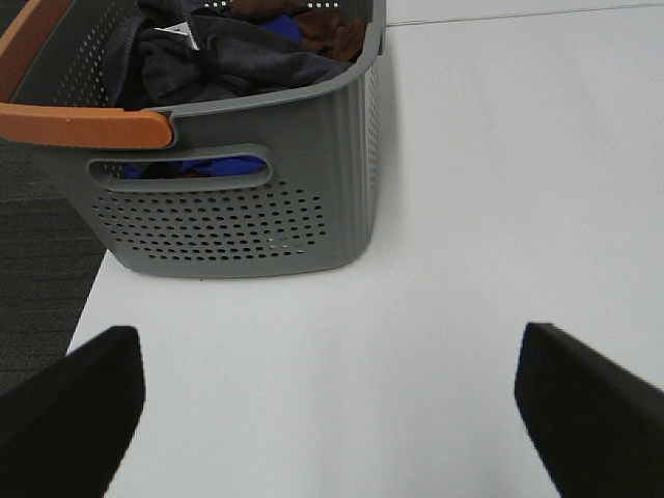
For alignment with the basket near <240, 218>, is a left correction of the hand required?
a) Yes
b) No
a) Yes
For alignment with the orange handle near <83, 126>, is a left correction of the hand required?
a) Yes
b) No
a) Yes
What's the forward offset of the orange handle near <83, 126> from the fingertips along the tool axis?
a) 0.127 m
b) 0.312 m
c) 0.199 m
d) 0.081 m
c) 0.199 m
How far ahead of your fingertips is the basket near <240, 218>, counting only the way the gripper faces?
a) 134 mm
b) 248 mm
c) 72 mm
b) 248 mm
